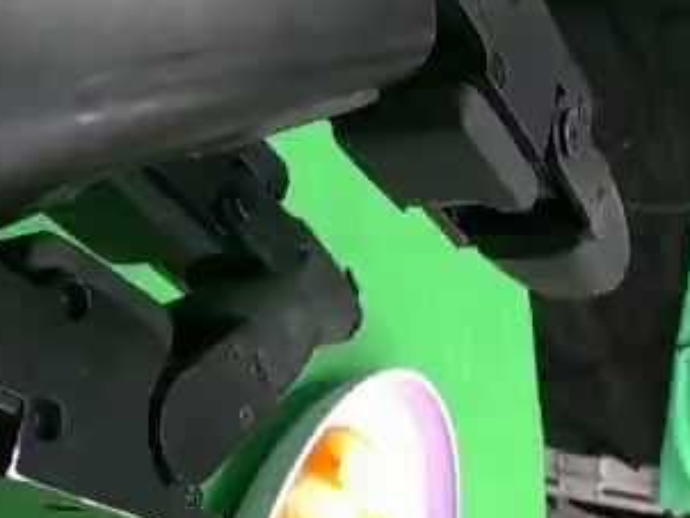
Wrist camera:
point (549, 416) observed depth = 118.6 cm
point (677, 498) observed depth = 112.9 cm
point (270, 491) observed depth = 28.8 cm
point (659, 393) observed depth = 109.0 cm
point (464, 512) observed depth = 52.1 cm
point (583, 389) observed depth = 114.0 cm
